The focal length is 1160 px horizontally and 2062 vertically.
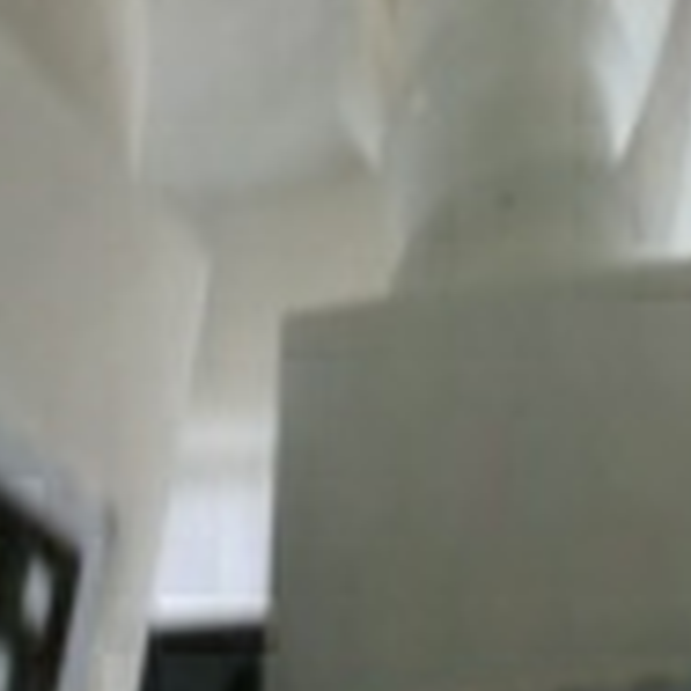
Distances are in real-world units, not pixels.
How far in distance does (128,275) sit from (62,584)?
0.019 metres

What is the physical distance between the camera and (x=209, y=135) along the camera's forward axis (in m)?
0.153

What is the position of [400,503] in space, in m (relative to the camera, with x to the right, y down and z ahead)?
(0.004, 0.006, 0.076)

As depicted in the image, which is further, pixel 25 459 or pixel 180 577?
pixel 180 577

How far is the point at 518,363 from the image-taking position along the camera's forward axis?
78 mm

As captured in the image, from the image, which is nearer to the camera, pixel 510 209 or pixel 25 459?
pixel 510 209

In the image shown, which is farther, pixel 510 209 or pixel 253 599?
pixel 253 599

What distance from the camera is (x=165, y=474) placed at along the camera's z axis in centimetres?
12.6

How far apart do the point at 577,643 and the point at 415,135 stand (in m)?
0.029

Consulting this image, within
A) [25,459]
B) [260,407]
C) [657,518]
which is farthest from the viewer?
[260,407]

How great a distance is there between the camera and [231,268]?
156 millimetres

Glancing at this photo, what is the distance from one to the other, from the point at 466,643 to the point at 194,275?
2.54 inches

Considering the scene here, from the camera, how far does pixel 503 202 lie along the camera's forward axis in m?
0.085

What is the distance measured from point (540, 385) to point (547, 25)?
19 millimetres

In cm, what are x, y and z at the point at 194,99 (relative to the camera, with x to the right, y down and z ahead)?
(-1.9, -1.8, 15.0)

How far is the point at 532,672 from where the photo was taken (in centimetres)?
7.1

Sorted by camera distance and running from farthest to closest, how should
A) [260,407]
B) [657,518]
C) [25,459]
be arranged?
[260,407] → [25,459] → [657,518]

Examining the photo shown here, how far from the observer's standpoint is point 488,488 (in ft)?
0.247

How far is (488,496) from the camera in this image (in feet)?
0.247

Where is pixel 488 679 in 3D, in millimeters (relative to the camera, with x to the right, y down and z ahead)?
(9, 11, 72)

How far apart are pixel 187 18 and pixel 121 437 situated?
0.036 m

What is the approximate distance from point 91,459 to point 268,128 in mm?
43

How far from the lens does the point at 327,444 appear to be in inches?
3.07
